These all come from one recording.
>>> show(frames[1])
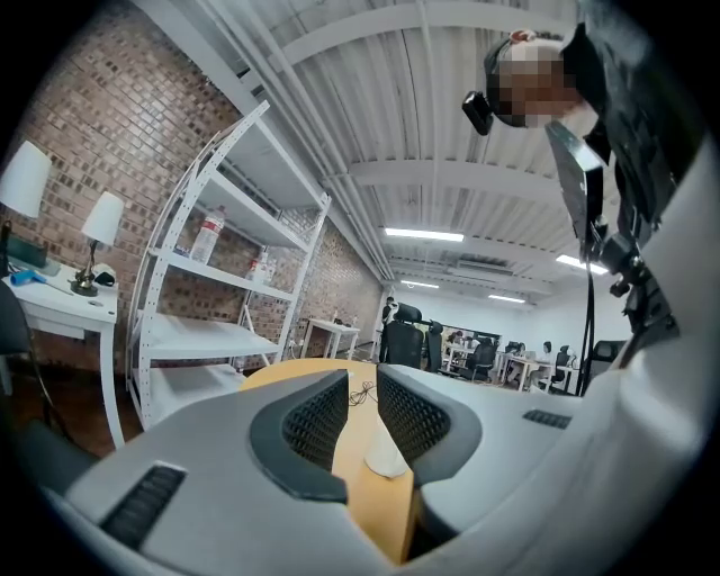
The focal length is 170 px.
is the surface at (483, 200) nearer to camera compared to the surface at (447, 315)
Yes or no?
yes
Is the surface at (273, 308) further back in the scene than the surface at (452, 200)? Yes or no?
no
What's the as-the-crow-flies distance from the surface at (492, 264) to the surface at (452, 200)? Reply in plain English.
The direct distance between the surface at (492, 264) and the surface at (452, 200) works out to 2.2 m.
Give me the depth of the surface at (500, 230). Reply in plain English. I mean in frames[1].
The z-distance from the camera to the surface at (500, 230) is 2.3 m.
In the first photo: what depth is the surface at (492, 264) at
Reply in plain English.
The distance between the lens and the surface at (492, 264) is 3.4 m.
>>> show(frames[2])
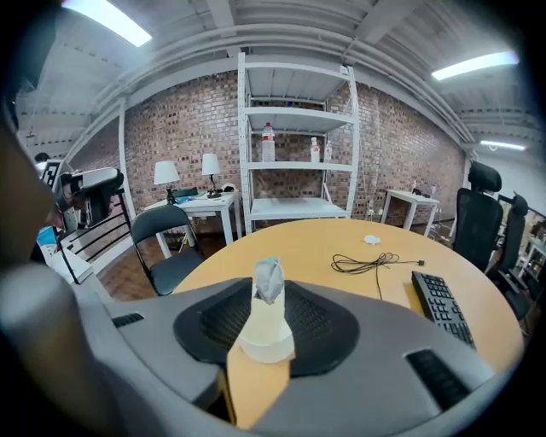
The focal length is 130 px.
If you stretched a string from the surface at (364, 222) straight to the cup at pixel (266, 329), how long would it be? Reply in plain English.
From the surface at (364, 222) to the cup at pixel (266, 329) it is 0.6 m.
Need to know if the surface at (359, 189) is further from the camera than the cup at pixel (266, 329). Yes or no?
yes
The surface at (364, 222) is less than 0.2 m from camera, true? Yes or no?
no
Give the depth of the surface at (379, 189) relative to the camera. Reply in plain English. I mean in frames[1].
The surface at (379, 189) is at a depth of 2.4 m.
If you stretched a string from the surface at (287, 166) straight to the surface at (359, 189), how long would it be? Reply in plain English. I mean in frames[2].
The distance separating the surface at (287, 166) and the surface at (359, 189) is roughly 1.3 m.
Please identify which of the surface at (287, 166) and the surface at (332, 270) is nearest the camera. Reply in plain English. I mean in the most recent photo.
Of the surface at (332, 270) and the surface at (287, 166), the one nearer the lens is the surface at (332, 270).
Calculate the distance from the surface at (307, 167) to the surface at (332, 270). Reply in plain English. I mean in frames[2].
The real-world distance between the surface at (307, 167) and the surface at (332, 270) is approximately 0.8 m.
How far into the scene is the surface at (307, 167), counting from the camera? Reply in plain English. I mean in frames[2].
The distance between the camera and the surface at (307, 167) comes out to 0.9 m.
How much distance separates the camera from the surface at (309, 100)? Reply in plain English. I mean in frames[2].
The surface at (309, 100) has a depth from the camera of 1.1 m.
